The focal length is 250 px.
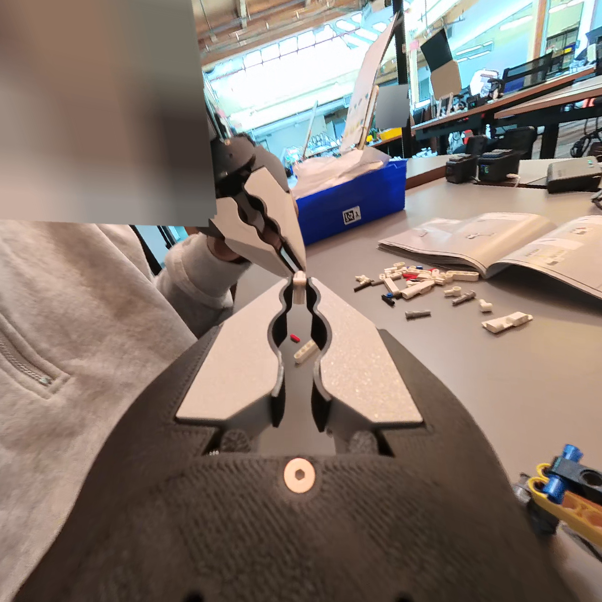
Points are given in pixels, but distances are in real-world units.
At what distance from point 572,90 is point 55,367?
2.496 m

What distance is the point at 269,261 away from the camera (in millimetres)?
179

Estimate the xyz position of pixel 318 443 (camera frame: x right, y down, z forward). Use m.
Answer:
(0.012, 0.102, 0.181)

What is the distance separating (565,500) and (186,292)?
1.147ft

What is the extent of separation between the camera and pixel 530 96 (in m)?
1.843

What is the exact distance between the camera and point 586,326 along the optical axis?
0.197 metres

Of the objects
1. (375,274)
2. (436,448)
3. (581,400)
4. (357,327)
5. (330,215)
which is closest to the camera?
(436,448)

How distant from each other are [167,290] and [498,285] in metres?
0.391

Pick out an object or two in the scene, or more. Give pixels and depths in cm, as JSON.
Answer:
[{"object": "white connector", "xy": [298, 286], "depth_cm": 14.1}]

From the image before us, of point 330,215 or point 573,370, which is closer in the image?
point 573,370

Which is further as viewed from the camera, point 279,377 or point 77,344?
point 77,344

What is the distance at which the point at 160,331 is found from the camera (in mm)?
250

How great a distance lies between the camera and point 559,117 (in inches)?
59.22

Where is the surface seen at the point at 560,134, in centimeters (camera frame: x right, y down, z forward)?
(358.7, -229.7, 348.8)

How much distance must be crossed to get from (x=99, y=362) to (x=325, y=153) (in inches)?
192.94

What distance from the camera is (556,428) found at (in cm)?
14.7

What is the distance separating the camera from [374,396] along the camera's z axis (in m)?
0.069

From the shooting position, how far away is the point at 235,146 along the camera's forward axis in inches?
8.81
